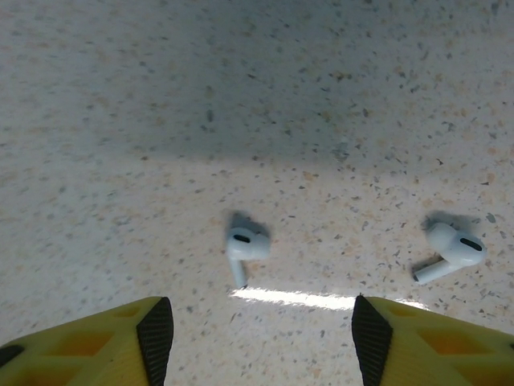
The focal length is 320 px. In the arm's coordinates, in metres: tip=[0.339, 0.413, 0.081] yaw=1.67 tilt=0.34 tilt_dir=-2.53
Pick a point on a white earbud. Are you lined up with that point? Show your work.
White earbud: pixel (245, 244)
Where the gripper would land: (284, 244)
Error right in the image ≈ -0.017 m
Error up in the image ≈ 0.003 m
Image right, in the arm's axes = (cos(yaw), sin(yaw)) = (cos(1.67), sin(1.67)) = (-0.099, 0.995)
Image up, in the arm's axes = (-sin(yaw), cos(yaw)) = (-0.995, -0.099)
Move = error right × image right + error up × image up = -0.017 × (-0.099, 0.995) + 0.003 × (-0.995, -0.099) = (-0.001, -0.017) m
New position = tip + move = (0.339, 0.413) + (-0.001, -0.017) = (0.338, 0.396) m
Length of the move = √((-0.001)² + (-0.017)²) = 0.017 m
Lined up (within 0.02 m)? 0.017 < 0.02, so yes
